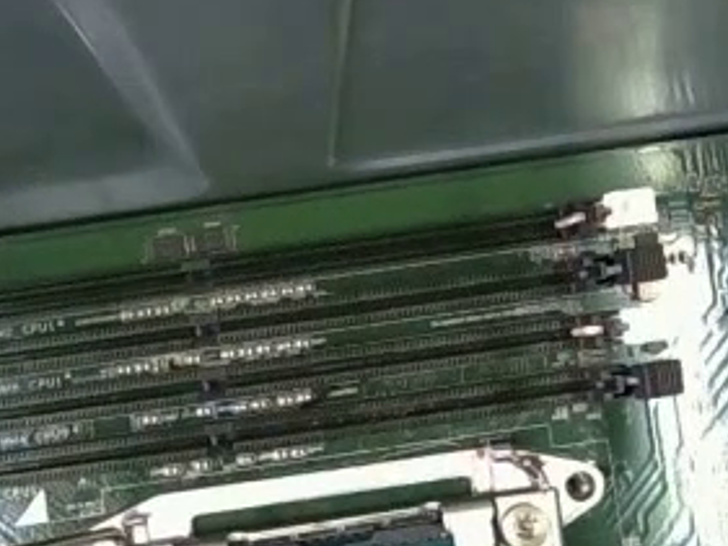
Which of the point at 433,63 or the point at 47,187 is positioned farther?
the point at 47,187

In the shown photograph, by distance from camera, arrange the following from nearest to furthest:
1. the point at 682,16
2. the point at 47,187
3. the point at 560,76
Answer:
1. the point at 682,16
2. the point at 560,76
3. the point at 47,187

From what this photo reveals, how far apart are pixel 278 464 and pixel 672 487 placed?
0.075 m

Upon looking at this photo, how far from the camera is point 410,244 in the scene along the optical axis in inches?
7.66

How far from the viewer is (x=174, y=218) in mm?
193

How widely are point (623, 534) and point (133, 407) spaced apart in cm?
9.6

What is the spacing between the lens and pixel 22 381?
189mm

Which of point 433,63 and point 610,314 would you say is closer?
point 433,63

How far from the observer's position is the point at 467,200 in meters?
0.196

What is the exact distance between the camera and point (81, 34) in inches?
3.93

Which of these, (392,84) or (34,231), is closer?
(392,84)

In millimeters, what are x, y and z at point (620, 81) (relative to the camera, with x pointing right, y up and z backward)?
(37, 28, -153)

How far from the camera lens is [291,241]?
0.637ft

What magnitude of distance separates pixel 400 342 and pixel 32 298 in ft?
0.228

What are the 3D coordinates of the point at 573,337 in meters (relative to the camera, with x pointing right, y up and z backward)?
(0.039, -0.012, -0.194)

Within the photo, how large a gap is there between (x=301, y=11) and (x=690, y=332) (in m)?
0.124

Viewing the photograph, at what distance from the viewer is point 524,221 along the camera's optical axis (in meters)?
0.195

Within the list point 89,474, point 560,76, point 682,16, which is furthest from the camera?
point 89,474

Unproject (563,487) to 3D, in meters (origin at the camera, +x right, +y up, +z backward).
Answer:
(0.038, -0.041, -0.194)

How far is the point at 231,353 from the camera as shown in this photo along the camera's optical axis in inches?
7.56

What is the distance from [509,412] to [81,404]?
0.263 feet

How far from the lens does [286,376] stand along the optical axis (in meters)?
0.192

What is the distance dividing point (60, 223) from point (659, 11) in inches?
4.67
